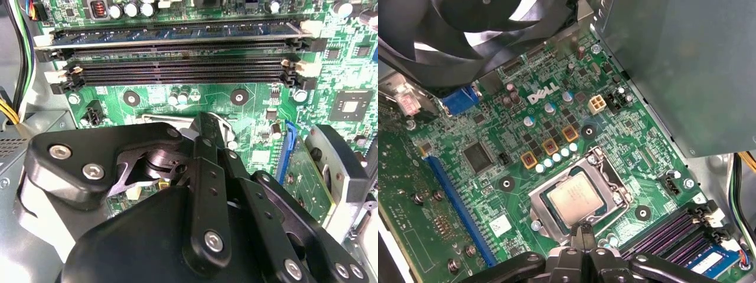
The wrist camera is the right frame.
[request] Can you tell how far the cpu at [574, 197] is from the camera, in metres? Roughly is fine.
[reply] 0.17 m.
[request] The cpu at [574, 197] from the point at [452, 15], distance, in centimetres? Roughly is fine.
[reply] 13 cm.
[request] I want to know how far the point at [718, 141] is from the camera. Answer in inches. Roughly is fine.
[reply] 6 in.
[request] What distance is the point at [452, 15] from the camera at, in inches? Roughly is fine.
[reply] 4 in.
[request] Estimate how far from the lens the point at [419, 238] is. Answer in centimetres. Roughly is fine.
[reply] 11 cm.
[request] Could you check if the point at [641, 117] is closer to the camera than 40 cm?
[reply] Yes.
